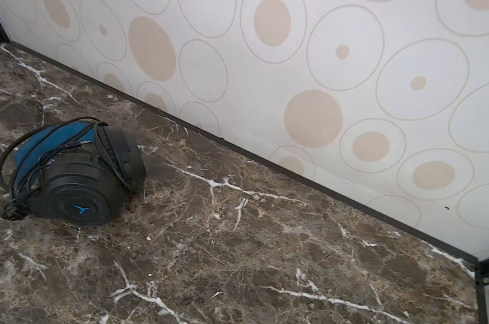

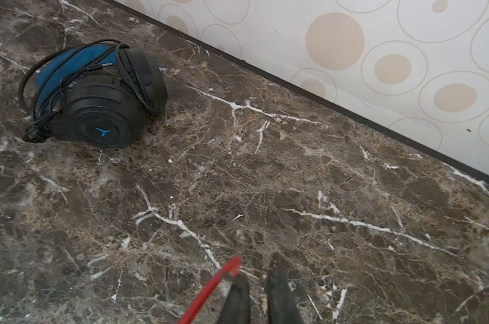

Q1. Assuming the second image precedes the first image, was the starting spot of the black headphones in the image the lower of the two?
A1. No

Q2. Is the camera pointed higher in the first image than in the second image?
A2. Yes

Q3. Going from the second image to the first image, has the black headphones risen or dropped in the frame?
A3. Dropped

